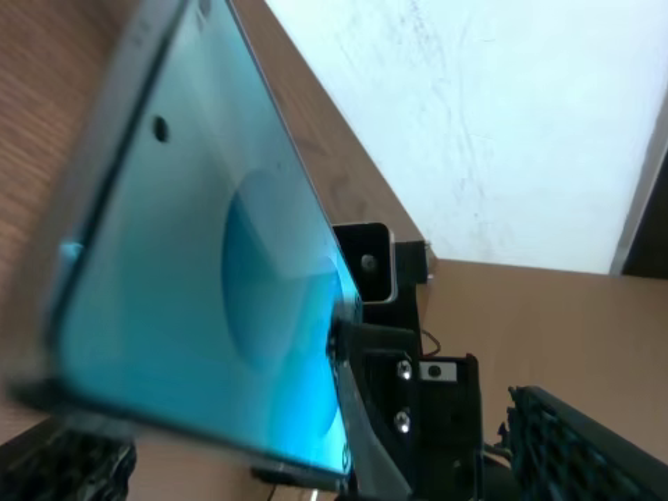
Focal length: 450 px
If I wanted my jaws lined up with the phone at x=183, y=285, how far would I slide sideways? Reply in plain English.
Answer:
The side-to-side move that centers the gripper on the phone at x=183, y=285 is 0.7 inches to the left.
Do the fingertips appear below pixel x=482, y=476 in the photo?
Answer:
No.
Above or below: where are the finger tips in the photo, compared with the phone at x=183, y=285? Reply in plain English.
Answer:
The finger tips appear below the phone at x=183, y=285 in the photo.
